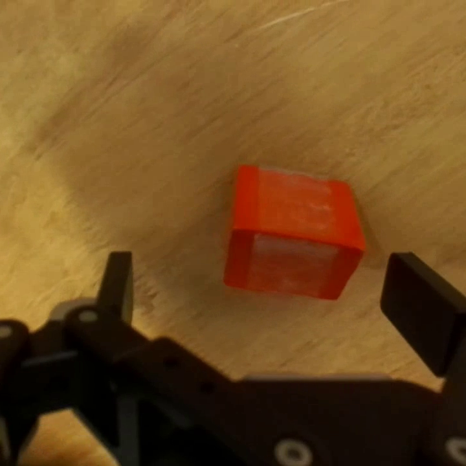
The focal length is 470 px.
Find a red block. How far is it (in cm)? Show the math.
Location: (296, 226)
Edge pixels: (231, 225), (364, 242)
Apparent span = sqrt((364 - 231)^2 + (242 - 225)^2) = 134 px
True span: about 4.0 cm
Distance = focal length * true span / apparent span = 470 * 4.0 / 134 = 14.0 cm
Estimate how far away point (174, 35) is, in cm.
16.2
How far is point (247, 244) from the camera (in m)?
0.146
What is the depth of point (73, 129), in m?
0.179
